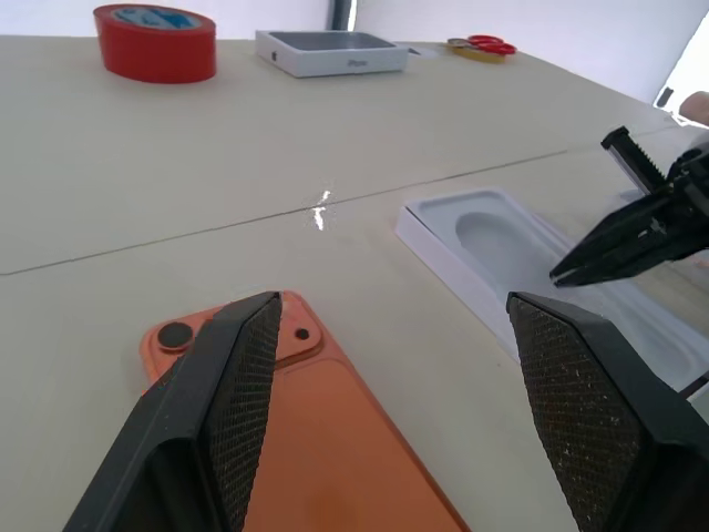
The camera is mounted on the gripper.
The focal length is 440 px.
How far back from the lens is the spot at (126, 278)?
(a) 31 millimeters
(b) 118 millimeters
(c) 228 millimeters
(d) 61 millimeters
c
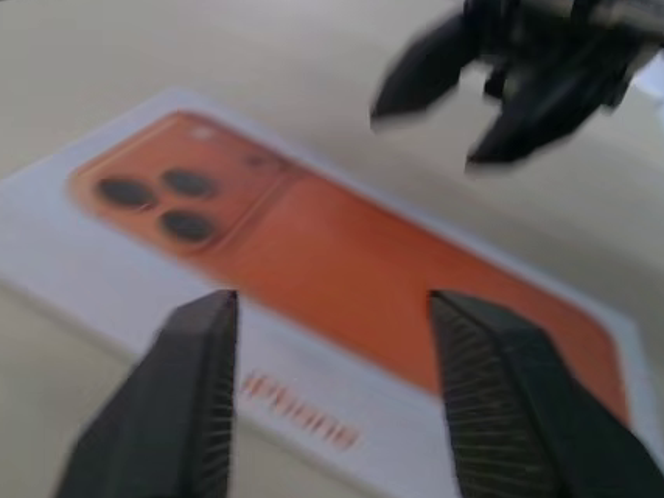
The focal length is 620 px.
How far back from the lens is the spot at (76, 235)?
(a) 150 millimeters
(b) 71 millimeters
a
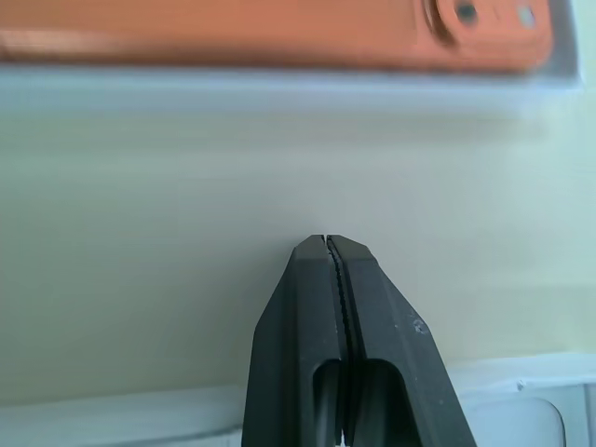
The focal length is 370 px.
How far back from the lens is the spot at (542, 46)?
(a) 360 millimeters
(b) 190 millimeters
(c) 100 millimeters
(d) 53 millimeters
c
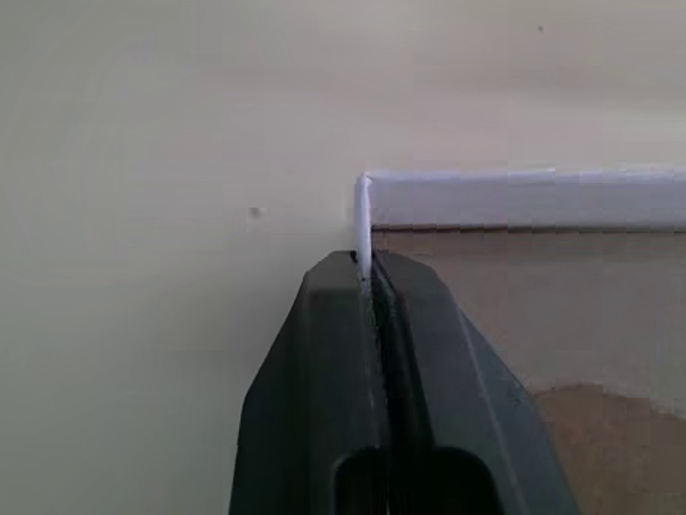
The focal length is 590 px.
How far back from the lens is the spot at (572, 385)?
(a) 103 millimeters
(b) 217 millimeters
a
